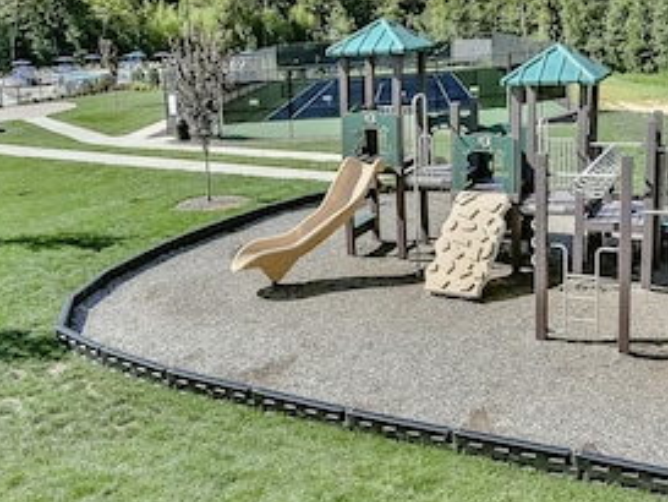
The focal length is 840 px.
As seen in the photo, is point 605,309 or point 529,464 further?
point 605,309

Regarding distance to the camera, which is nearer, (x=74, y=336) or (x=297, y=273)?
(x=74, y=336)

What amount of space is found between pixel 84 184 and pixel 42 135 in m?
9.58

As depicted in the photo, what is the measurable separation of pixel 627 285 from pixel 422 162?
498 cm

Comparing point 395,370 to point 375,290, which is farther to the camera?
point 375,290

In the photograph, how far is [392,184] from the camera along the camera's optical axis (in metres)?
12.7

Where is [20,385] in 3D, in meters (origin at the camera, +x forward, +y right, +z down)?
(8.28, -2.85, 1.26)

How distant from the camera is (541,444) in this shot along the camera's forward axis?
248 inches

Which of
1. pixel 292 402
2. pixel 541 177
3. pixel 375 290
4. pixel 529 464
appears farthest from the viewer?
pixel 375 290

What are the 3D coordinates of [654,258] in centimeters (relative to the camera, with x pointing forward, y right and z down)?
(1131, 448, 10)

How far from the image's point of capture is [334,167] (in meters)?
20.0

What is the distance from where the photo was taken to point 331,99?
36.5m

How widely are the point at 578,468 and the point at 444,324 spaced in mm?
3623

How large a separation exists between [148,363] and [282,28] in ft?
205

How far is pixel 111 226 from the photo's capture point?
48.4 feet

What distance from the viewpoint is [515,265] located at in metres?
11.3

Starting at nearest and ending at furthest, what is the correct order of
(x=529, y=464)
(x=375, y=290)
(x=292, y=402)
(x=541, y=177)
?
(x=529, y=464), (x=292, y=402), (x=541, y=177), (x=375, y=290)

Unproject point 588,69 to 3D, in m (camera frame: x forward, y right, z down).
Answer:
(11.03, 3.41, -2.42)

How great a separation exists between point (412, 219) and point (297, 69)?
18805 mm

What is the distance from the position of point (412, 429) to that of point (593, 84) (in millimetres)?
6594

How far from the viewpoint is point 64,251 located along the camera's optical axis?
519 inches

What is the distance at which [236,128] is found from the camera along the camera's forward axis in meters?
28.8

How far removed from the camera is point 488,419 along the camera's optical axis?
714cm
